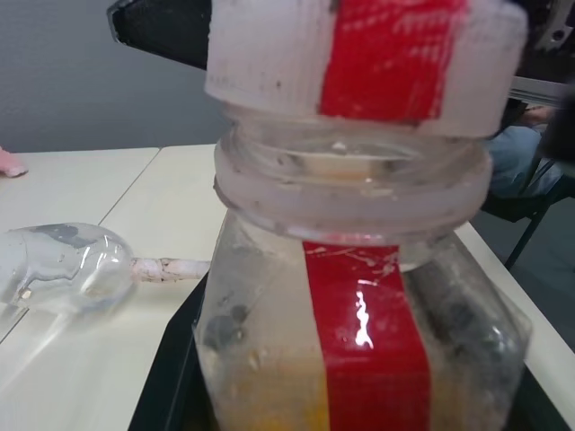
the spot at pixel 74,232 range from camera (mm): 241
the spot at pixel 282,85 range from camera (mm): 66
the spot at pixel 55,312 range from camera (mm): 242
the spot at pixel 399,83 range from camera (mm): 62
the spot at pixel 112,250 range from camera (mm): 245
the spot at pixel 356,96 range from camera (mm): 63
